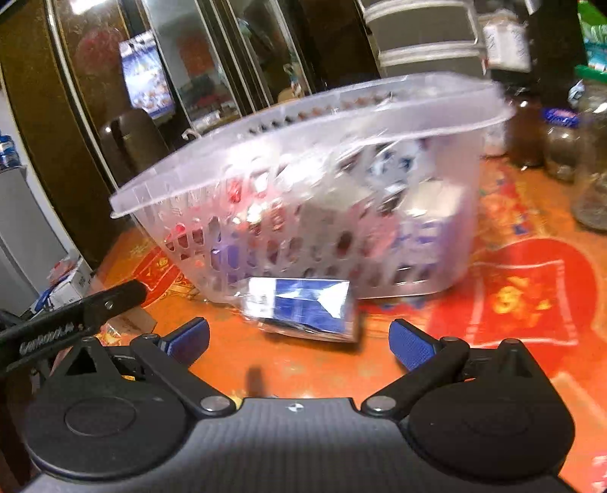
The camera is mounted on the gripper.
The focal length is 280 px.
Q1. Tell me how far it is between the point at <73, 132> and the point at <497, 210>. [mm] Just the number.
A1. 1296

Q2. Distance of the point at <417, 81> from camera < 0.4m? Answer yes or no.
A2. yes

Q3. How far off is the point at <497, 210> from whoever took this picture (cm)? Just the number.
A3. 22.8

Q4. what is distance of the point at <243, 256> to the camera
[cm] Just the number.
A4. 19.6

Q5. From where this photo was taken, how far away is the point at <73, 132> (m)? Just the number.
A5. 0.762

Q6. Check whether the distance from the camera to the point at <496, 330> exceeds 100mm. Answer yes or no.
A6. yes

